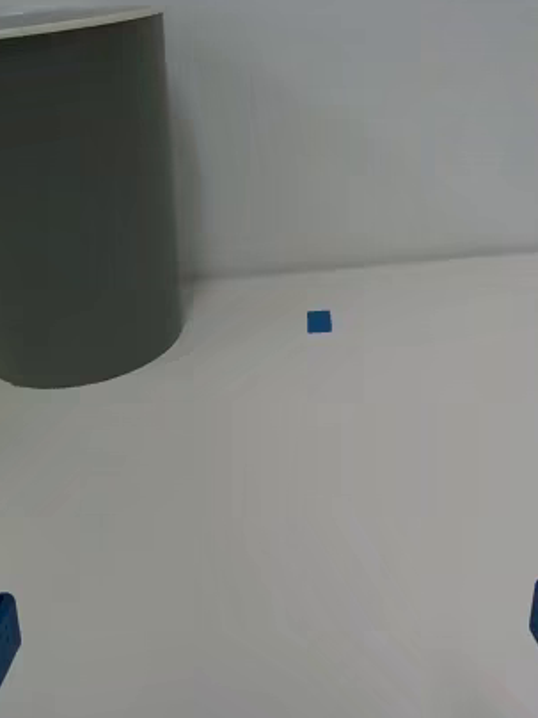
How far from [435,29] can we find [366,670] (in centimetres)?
47.5

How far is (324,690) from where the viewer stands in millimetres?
278

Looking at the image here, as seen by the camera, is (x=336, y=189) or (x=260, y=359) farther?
(x=336, y=189)

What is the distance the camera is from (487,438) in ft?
1.339

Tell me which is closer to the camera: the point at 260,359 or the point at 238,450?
the point at 238,450

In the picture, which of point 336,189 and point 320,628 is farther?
point 336,189

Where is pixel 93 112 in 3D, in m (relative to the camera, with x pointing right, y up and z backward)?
(-0.106, 0.148, -0.432)

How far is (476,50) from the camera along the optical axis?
0.556 m

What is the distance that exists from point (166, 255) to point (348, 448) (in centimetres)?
20.7

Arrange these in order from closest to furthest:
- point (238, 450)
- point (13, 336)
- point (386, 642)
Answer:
1. point (386, 642)
2. point (238, 450)
3. point (13, 336)

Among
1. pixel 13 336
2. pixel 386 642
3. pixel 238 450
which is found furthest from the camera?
pixel 13 336

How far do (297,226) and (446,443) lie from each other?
0.303 meters

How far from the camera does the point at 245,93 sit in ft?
1.926

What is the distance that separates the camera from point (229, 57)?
572 millimetres

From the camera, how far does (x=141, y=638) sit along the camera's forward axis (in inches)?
12.42

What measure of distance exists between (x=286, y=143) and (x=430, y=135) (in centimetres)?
12.0

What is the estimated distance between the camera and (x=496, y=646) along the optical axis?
28.2cm

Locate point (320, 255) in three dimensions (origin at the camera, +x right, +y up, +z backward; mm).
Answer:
(48, 96, -661)

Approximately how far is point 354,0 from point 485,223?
0.216m

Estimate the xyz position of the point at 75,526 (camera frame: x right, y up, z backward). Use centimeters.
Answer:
(-11.0, -9.5, -39.1)

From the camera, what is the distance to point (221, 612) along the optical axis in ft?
1.065

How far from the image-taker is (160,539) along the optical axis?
37.4 centimetres

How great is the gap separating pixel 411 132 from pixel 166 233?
0.231m
